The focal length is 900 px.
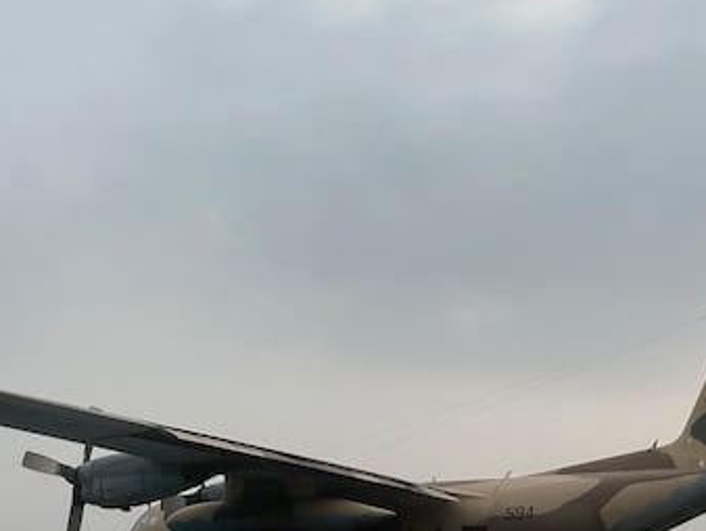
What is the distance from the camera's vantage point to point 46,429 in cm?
1870

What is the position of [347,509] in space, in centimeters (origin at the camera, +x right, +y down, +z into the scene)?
(-12, 633, 2255)

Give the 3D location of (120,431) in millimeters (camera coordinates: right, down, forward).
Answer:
(-4637, 3416, 18156)

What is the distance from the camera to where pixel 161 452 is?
2065 centimetres

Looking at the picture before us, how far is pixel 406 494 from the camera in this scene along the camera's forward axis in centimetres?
2141

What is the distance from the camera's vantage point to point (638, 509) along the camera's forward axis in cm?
1904

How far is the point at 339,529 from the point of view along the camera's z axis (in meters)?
22.4

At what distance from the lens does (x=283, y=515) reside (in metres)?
22.5

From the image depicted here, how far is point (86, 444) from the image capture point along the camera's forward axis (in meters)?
19.6

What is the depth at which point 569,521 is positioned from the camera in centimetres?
2009

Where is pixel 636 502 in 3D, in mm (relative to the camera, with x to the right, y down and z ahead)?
(6363, 5349, 19155)

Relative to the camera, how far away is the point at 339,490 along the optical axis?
71.5 feet
